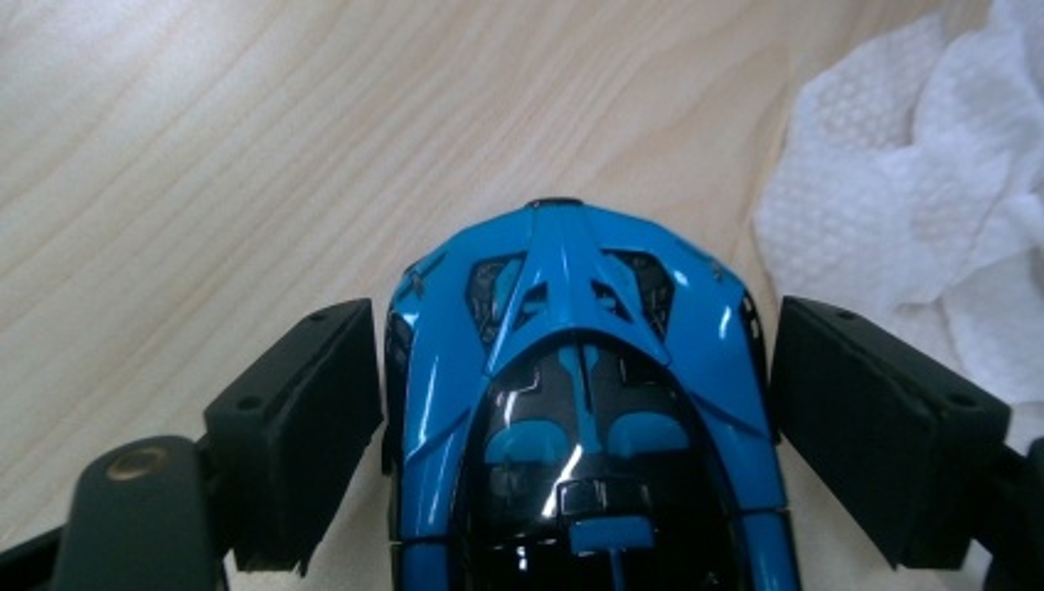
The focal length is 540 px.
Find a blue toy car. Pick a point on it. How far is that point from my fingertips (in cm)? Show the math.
Where the fingertips would meet: at (568, 331), depth ≈ 11.4 cm
Blue toy car: at (582, 466), depth ≈ 7.3 cm
Forward = object depth − fingertip depth = 7.3 − 11.4 = -4.1 cm
Right of the fingertips ≈ -0.1 cm
Down from the fingertips ≈ 1.6 cm
Total distance = √(forward² + right² + down²) = √((-4.1)² + (-0.1)² + 1.6²) = 4.4 cm
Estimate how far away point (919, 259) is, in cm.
12.7
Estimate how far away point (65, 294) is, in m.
0.116
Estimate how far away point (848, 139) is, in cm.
13.5
